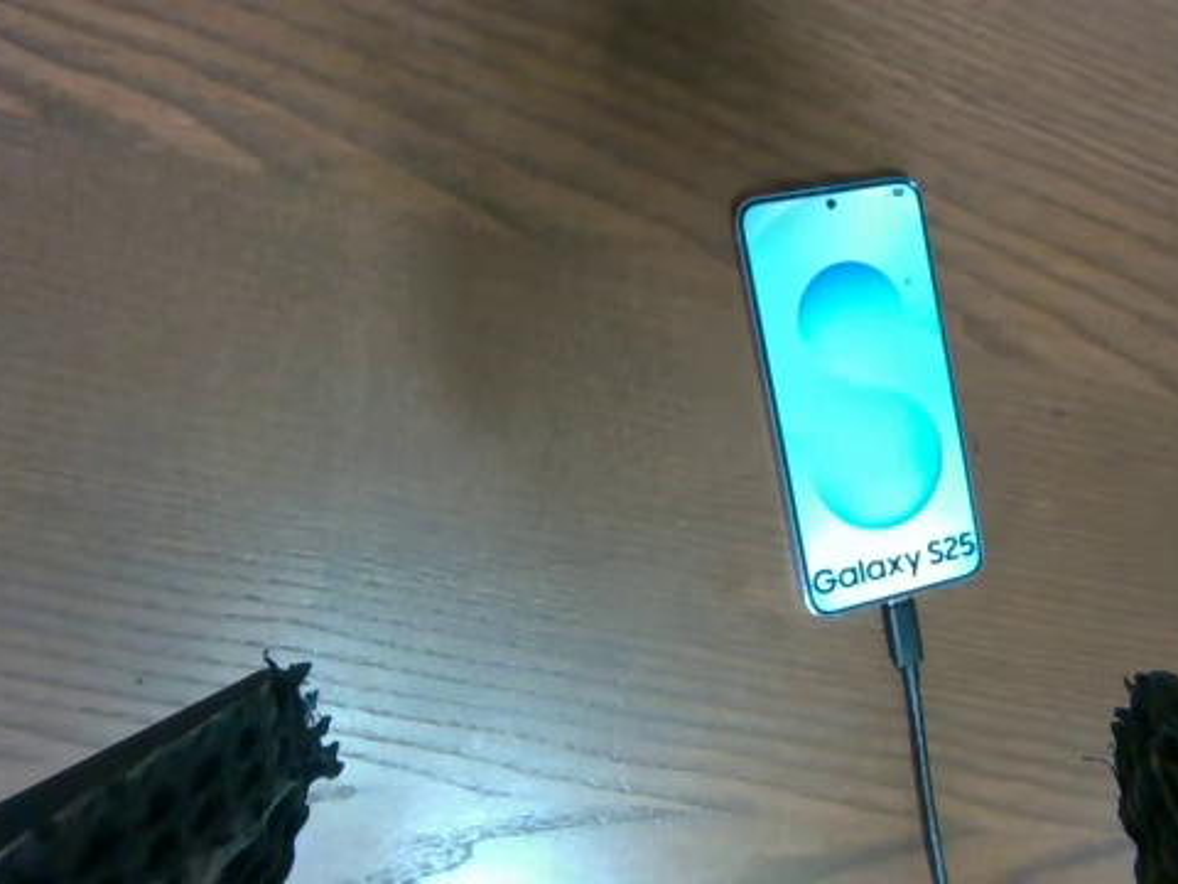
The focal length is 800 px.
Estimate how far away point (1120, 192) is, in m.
0.313
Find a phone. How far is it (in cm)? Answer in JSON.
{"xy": [835, 246], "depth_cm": 27.4}
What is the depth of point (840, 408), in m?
0.276
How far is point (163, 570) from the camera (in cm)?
23.2
